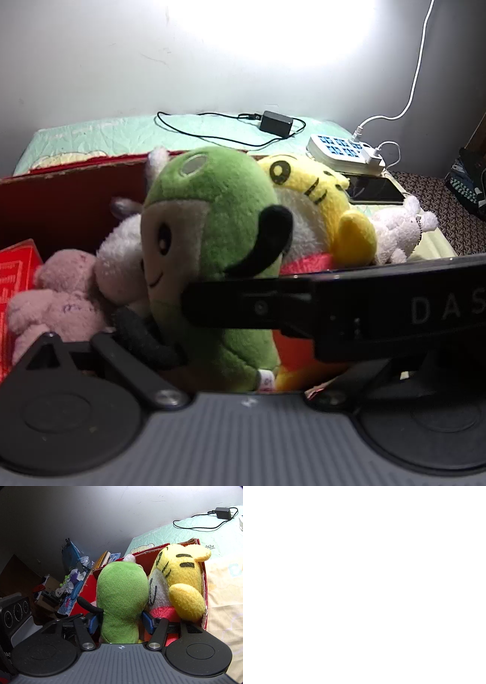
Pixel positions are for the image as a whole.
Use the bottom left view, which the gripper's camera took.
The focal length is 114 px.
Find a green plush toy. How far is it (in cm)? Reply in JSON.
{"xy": [123, 592], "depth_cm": 11.2}
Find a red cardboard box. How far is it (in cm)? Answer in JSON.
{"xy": [204, 583], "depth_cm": 9.7}
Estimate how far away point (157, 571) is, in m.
0.126
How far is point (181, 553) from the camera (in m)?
0.106
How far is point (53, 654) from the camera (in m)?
0.042
